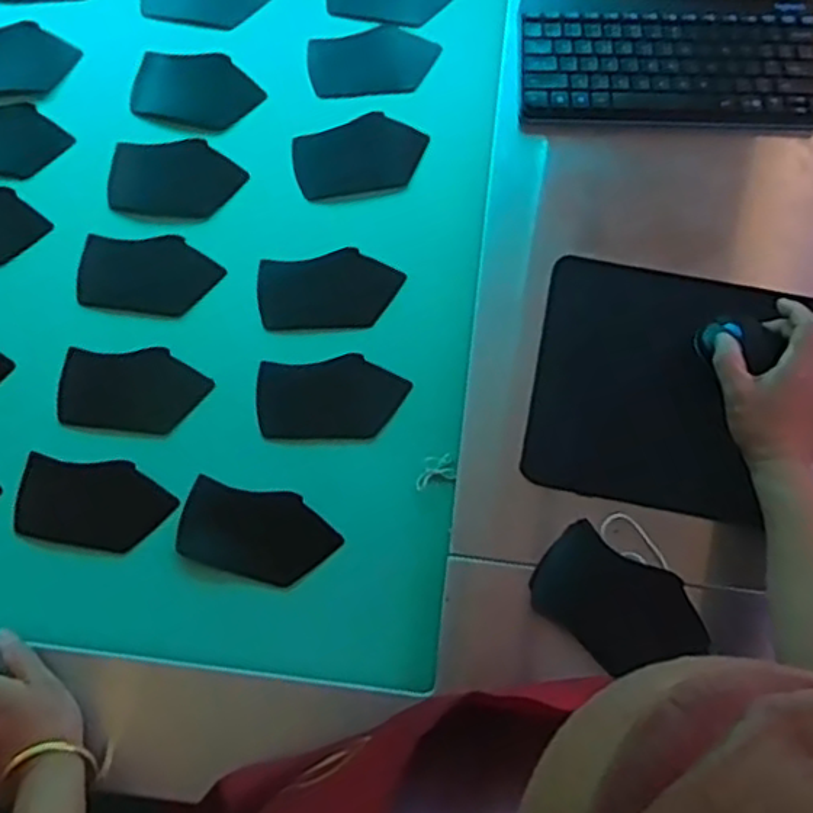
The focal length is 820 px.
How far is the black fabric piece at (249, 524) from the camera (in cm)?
67.4
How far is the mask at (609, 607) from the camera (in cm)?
63.6
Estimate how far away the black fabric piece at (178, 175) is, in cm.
78.0
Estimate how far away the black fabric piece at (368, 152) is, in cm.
78.7
